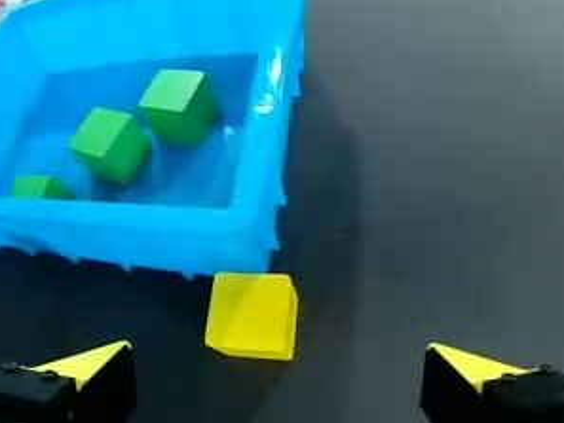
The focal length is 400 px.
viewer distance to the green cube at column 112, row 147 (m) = 0.193
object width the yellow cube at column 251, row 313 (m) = 0.032
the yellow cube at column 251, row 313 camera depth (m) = 0.145
